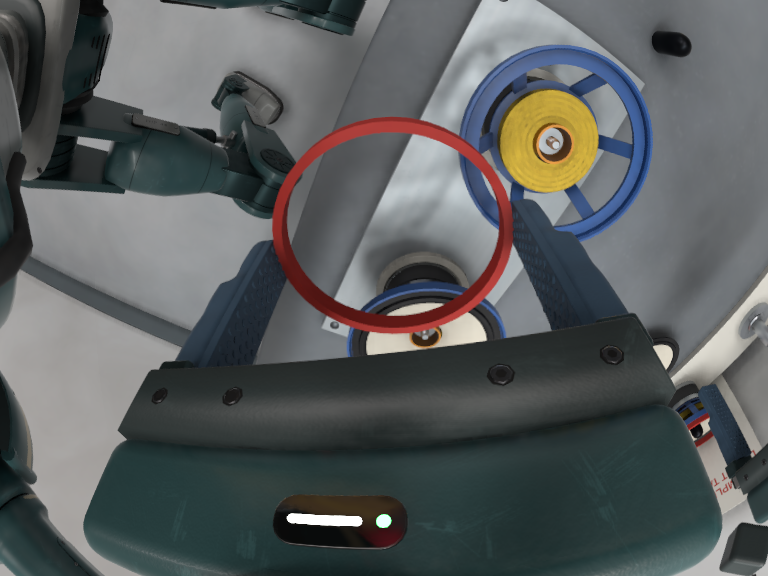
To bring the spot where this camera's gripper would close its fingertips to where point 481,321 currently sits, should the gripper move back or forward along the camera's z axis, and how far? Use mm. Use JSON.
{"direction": "forward", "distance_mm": 70}

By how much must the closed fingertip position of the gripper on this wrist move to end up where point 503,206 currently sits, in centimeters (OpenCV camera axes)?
(4.3, -1.1, -1.5)

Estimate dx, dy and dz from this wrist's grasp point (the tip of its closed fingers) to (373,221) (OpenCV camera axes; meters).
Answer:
(-0.011, -0.026, 0.105)

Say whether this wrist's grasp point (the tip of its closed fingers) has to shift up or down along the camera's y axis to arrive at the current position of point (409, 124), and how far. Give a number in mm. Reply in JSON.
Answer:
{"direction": "up", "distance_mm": 36}

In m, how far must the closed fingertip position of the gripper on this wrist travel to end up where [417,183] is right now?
0.10

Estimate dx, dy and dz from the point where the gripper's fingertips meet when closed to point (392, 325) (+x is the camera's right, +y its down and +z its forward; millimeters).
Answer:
(1, 38, 26)

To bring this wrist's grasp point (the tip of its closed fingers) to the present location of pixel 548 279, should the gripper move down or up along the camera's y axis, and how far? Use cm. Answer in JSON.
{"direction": "down", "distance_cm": 1.8}

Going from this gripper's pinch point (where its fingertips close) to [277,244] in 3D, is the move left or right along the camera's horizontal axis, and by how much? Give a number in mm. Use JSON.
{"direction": "left", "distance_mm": 48}

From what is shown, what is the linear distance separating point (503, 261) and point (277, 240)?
0.10 metres

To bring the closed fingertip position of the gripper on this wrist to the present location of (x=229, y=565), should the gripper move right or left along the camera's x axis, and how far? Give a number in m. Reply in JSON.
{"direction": "left", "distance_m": 0.025}

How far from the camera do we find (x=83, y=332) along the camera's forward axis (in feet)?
3.97

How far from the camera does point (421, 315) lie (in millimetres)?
179

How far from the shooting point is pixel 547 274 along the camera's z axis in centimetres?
10.2

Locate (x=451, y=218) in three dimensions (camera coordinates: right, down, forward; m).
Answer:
(0.047, -0.049, 0.252)

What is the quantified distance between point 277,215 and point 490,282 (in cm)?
9.5

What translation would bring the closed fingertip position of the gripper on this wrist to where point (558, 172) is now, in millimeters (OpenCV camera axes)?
(92, -43, 29)

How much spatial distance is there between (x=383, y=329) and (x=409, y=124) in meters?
0.10

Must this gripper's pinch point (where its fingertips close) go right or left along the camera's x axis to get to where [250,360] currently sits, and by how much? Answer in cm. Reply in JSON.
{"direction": "left", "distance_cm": 5.0}

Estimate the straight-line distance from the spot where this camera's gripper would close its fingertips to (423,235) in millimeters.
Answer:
114

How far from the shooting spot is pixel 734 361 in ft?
1.20
